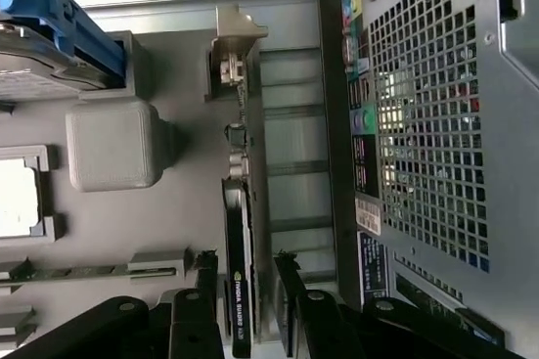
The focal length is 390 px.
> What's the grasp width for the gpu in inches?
About 0.5 inches.
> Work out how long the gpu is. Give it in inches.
About 3.6 inches.
